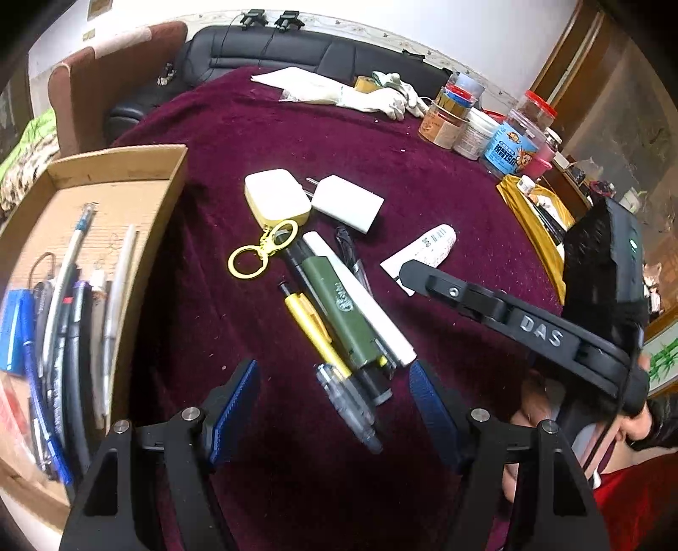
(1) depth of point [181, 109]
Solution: 27.1cm or so.
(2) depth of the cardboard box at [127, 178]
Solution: 18.2cm or so.
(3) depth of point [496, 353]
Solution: 21.5cm or so.
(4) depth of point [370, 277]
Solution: 21.7cm or so.
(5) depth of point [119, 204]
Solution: 16.9cm or so.
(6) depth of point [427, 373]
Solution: 9.3cm or so.
